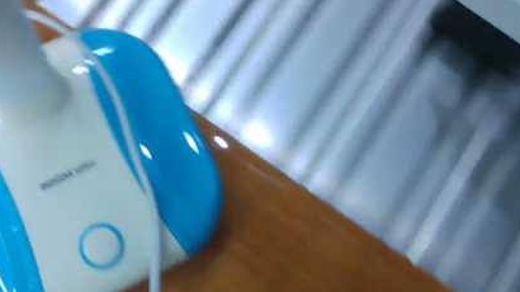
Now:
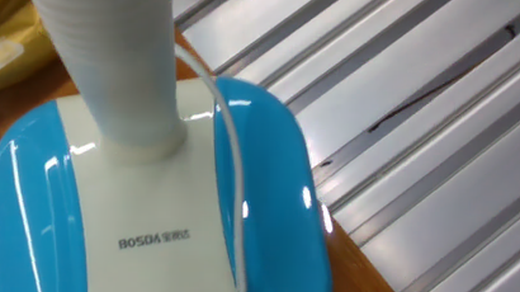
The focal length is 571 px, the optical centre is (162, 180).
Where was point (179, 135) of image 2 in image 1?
[63, 87]
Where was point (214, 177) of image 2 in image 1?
[102, 113]
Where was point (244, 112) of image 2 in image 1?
[109, 56]
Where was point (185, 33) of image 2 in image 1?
[44, 1]
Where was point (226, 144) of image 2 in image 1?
[103, 84]
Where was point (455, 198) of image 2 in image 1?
[295, 78]
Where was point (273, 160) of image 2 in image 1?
[145, 87]
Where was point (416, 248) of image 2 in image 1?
[275, 125]
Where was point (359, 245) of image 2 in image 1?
[232, 136]
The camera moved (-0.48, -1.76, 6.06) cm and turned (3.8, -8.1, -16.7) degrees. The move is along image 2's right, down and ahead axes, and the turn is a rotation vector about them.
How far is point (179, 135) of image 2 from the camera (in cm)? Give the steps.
In image 1: (63, 87)
Lens distortion: small
With the camera's turn undone = (63, 87) rotated by (-3.8, 8.1, 16.7) degrees = (169, 113)
Disparity in y = 113 - 135 = -22 px
Pixels from centre = 113 - 180 = -67 px
Depth = (focal length · move down - pixels from centre · move ahead) / disparity = (571 · (-1.76) - (-67) · 6.06) / (-22) = (-1004.96 - (-406.02)) / (-22) = -598.94 / (-22) = 27.2 cm
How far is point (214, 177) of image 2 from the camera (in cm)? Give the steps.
In image 1: (102, 113)
Lens distortion: small
With the camera's turn undone = (102, 113) rotated by (-3.8, 8.1, 16.7) degrees = (198, 148)
Disparity in y = 148 - 177 = -29 px
Pixels from centre = 148 - 180 = -32 px
Depth = (focal length · move down - pixels from centre · move ahead) / disparity = (571 · (-1.76) - (-32) · 6.06) / (-29) = (-1004.96 - (-193.92)) / (-29) = -811.04 / (-29) = 28.0 cm
